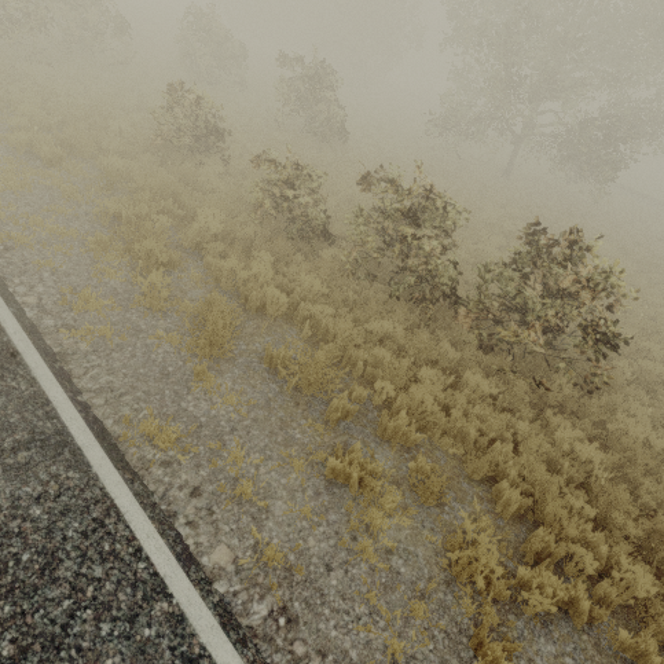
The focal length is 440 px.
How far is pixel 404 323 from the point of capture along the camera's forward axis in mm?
8500

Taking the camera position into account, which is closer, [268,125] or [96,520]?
[96,520]

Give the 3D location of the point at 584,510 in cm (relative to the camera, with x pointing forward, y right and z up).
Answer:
(608, 351, -244)

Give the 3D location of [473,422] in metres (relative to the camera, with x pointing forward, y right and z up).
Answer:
(7.00, 2.27, -1.41)

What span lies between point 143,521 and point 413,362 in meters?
5.04

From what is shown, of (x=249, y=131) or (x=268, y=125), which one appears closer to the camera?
(x=249, y=131)

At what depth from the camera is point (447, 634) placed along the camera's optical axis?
4.58 m

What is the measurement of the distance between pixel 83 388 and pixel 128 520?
6.43 ft

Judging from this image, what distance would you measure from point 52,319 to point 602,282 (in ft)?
28.1

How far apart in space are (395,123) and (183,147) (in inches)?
788

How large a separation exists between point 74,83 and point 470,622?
18.1 metres

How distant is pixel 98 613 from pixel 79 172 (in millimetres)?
9627

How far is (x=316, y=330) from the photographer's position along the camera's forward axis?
322 inches

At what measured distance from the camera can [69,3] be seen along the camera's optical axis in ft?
56.9

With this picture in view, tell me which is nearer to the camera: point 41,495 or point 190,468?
point 41,495

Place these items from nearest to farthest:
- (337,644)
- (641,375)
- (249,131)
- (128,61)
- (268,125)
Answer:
(337,644)
(641,375)
(249,131)
(268,125)
(128,61)

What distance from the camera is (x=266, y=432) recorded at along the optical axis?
593cm

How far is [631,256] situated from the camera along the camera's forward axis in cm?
1807

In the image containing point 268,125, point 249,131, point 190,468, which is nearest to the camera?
point 190,468

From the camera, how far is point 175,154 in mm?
12417

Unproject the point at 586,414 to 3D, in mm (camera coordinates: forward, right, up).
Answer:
(8113, 4800, -1526)

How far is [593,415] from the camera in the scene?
7.95 meters

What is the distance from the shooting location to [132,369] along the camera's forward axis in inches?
244
